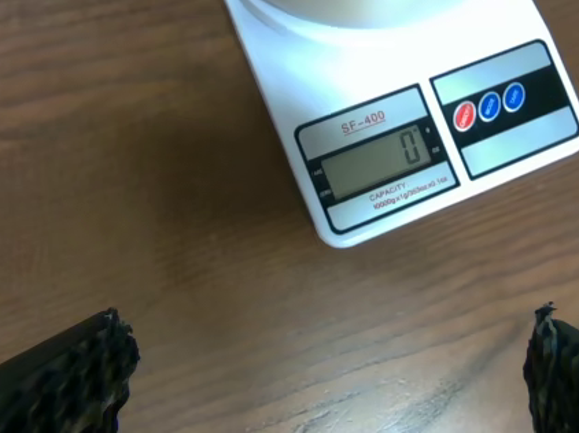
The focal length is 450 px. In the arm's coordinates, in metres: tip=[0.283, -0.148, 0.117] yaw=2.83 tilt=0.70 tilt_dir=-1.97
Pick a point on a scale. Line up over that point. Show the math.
Scale: pixel (427, 110)
Where the gripper would land: (312, 317)
Offset right in the picture ≈ 0.054 m
Offset up in the picture ≈ 0.099 m
Picture right, in the arm's axes = (cos(yaw), sin(yaw)) = (cos(2.83), sin(2.83)) = (-0.952, 0.307)
Picture up, in the arm's axes = (-sin(yaw), cos(yaw)) = (-0.307, -0.952)
Move = offset right × picture right + offset up × picture up = 0.054 × (-0.952, 0.307) + 0.099 × (-0.307, -0.952) = (-0.082, -0.078) m
Goal = tip + move = (0.283, -0.148) + (-0.082, -0.078) = (0.201, -0.226) m
Distance to move = √((-0.082)² + (-0.078)²) = 0.113 m
Already lined up (within 0.02 m)? 0.113 ≥ 0.02, so no
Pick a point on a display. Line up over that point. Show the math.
Display: pixel (393, 154)
Where the gripper would land: (312, 317)
Offset right in the picture ≈ 0.037 m
Offset up in the picture ≈ 0.077 m
Picture right, in the arm's axes = (cos(yaw), sin(yaw)) = (cos(2.83), sin(2.83)) = (-0.952, 0.307)
Picture up, in the arm's axes = (-sin(yaw), cos(yaw)) = (-0.307, -0.952)
Move = offset right × picture right + offset up × picture up = 0.037 × (-0.952, 0.307) + 0.077 × (-0.307, -0.952) = (-0.059, -0.062) m
Goal = tip + move = (0.283, -0.148) + (-0.059, -0.062) = (0.224, -0.210) m
Distance to move = √((-0.059)² + (-0.062)²) = 0.086 m
Already lined up (within 0.02 m)? 0.086 ≥ 0.02, so no
